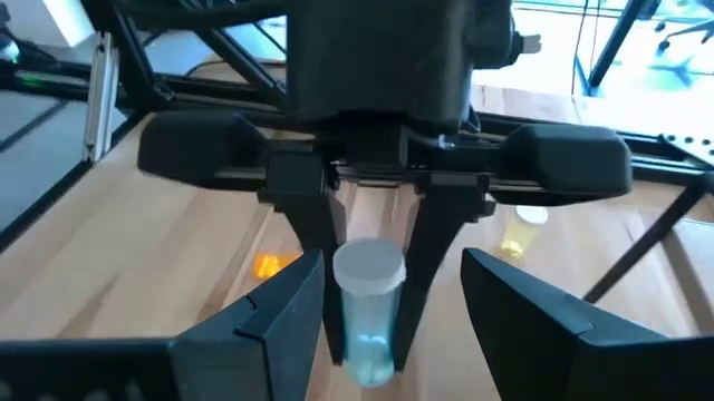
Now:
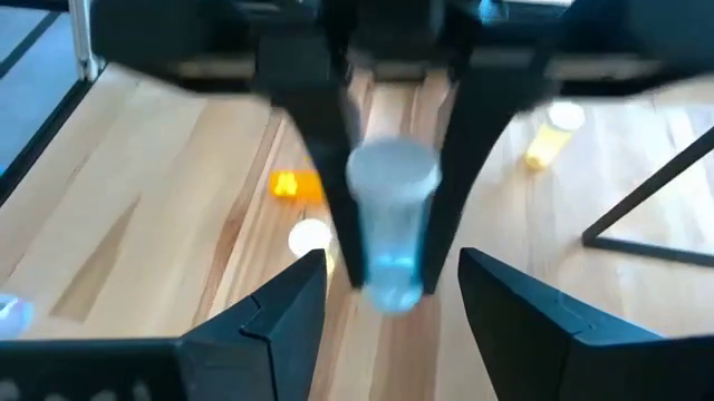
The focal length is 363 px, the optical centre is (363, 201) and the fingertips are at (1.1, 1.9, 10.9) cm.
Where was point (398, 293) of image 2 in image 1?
[373, 368]
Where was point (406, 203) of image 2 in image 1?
[379, 293]
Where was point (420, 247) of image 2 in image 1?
[391, 328]
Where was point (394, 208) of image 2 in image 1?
[369, 296]
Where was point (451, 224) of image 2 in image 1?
[418, 307]
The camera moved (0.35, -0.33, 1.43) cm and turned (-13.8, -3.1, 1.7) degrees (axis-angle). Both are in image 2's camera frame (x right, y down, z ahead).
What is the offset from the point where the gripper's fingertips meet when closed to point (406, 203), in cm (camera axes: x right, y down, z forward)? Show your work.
Same point in image 1: (379, 293)
Lens distortion: too large to triangulate
Depth: about 10.3 cm
Right of the camera = (x - centre x) * depth / focal length = (406 - 363) * 10.3 / 363 = 1.2 cm
Down from the camera = (y - centre y) * depth / focal length = (203 - 201) * 10.3 / 363 = 0.1 cm
From the fingertips = (right, down, depth) - fingertips = (1.2, 0.1, 10.3) - (1.1, 1.9, 10.9) = (0.1, -1.8, -0.6) cm
Between the fingers? no
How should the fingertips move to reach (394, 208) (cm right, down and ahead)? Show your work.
Same point in image 1: (369, 296)
Lens distortion: too large to triangulate
Depth: about 10.5 cm
Right of the camera = (x - centre x) * depth / focal length = (394 - 363) * 10.5 / 363 = 0.9 cm
Down from the camera = (y - centre y) * depth / focal length = (208 - 201) * 10.5 / 363 = 0.2 cm
From the fingertips = (right, down, depth) - fingertips = (0.9, 0.2, 10.5) - (1.1, 1.9, 10.9) = (-0.2, -1.7, -0.4) cm
Between the fingers? maybe
